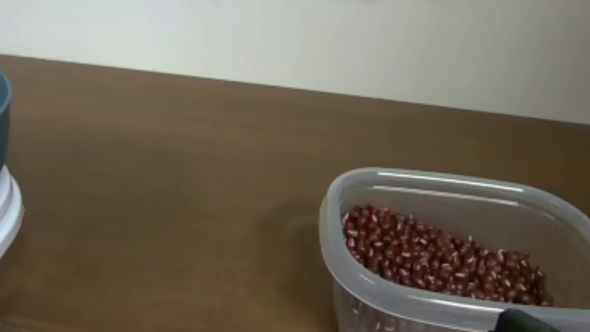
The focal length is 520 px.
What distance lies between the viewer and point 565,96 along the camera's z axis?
2.069 ft

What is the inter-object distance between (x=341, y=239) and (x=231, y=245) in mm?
120

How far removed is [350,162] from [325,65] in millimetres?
166

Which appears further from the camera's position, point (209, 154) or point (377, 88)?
point (377, 88)

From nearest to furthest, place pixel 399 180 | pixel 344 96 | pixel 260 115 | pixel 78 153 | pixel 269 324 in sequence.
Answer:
pixel 269 324
pixel 399 180
pixel 78 153
pixel 260 115
pixel 344 96

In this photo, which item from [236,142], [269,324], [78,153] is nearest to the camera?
[269,324]

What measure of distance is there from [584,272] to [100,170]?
35.3 centimetres

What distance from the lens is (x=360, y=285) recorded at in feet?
0.84

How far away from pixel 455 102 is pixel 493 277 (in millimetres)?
346

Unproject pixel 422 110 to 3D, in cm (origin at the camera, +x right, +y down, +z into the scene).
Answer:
(14.8, -6.6, 62.4)

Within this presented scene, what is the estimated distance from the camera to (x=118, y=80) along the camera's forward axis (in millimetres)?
584

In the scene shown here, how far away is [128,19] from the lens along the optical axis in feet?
1.92

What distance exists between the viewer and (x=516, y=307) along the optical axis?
0.848 feet

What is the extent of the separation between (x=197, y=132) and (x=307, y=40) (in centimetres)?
18.2

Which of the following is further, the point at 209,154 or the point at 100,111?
the point at 100,111

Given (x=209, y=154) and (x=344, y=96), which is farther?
(x=344, y=96)

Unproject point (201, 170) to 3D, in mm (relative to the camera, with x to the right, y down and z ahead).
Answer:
(-83, 4, 449)

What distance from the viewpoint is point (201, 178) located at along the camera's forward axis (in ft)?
1.44

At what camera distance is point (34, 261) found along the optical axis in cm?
33.0

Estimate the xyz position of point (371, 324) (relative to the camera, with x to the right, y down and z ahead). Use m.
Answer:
(0.039, 0.082, 0.276)

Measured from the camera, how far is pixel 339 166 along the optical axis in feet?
1.61

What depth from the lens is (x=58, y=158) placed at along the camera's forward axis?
0.43m

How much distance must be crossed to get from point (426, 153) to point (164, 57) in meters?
0.32
